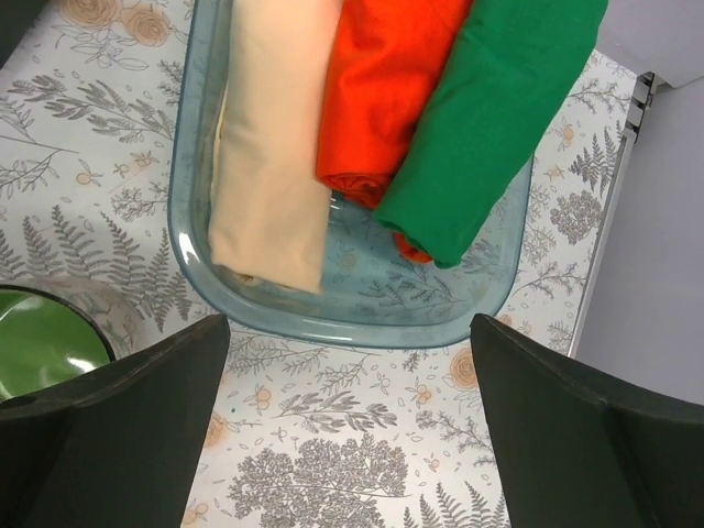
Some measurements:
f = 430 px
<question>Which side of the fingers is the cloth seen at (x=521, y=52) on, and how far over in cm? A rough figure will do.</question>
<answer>Right: 11 cm</answer>
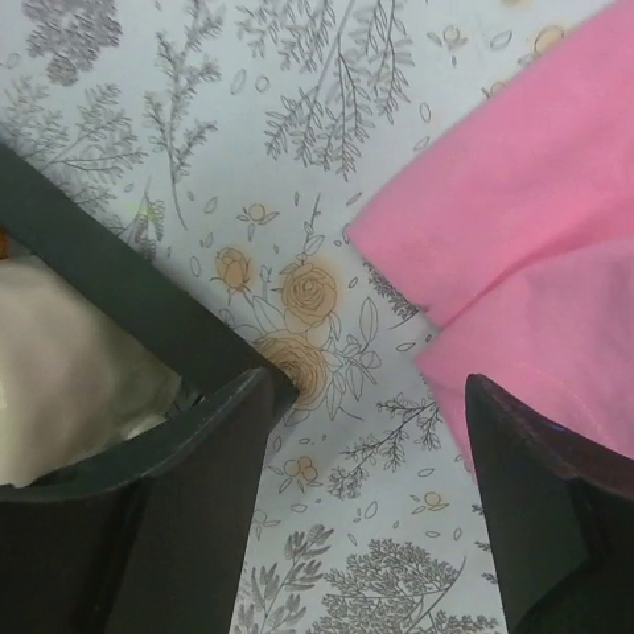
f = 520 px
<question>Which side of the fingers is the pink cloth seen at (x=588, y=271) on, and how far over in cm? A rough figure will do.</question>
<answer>Right: 9 cm</answer>
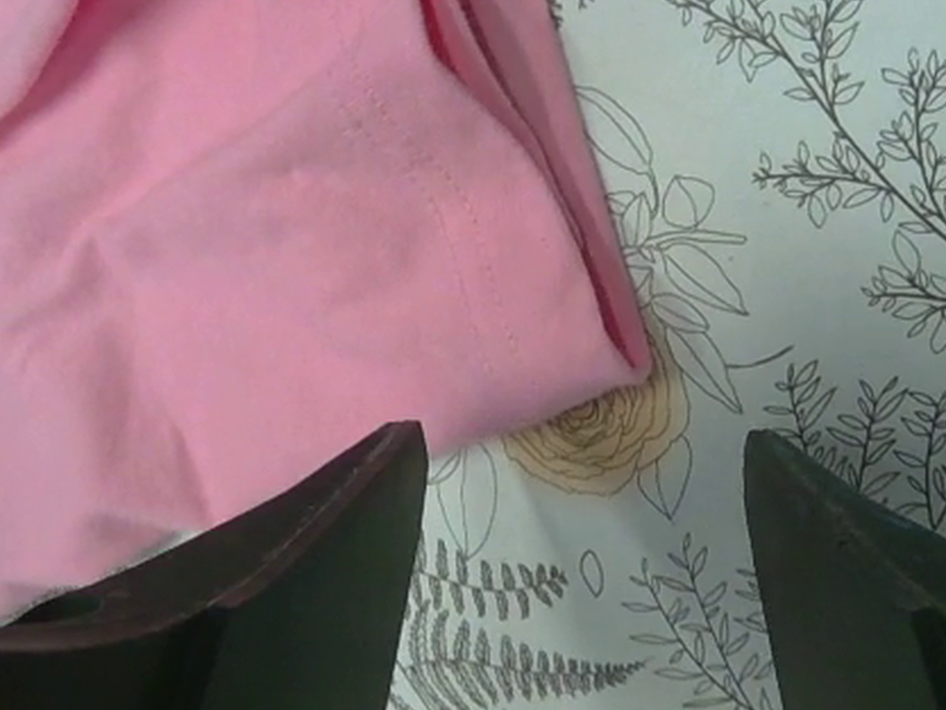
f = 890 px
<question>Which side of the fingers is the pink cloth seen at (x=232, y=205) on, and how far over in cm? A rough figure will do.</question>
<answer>Left: 7 cm</answer>
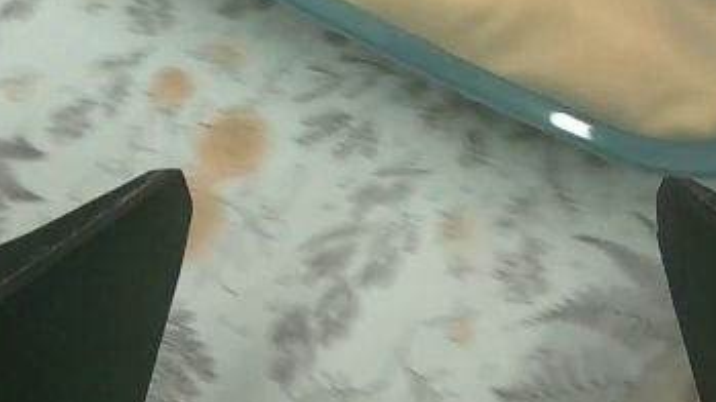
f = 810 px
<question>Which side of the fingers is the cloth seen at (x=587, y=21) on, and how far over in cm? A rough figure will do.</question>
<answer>Right: 6 cm</answer>
